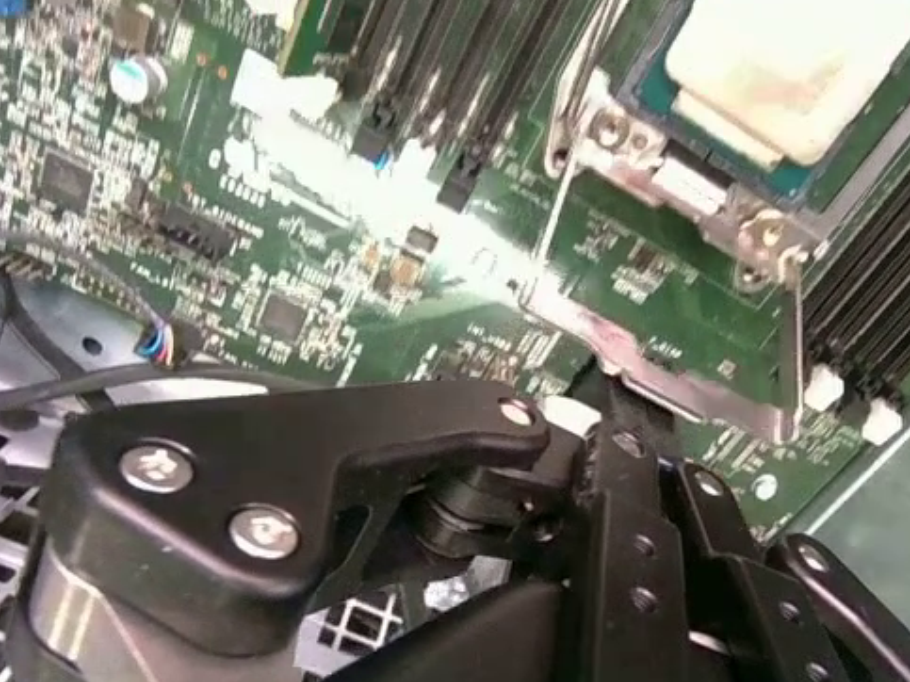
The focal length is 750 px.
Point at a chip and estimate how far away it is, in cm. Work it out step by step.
Pixel: (68, 181)
Endpoints: (40, 176), (91, 189)
Span in pixels = sqrt((91 - 40)^2 + (189 - 176)^2) = 53 px
True span ≈ 1.2 cm
Distance = focal length * true span / span in pixels = 750 * 1.2 / 53 = 17.0 cm
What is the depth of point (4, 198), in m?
0.183
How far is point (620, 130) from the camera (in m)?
0.168
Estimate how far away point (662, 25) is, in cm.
15.7
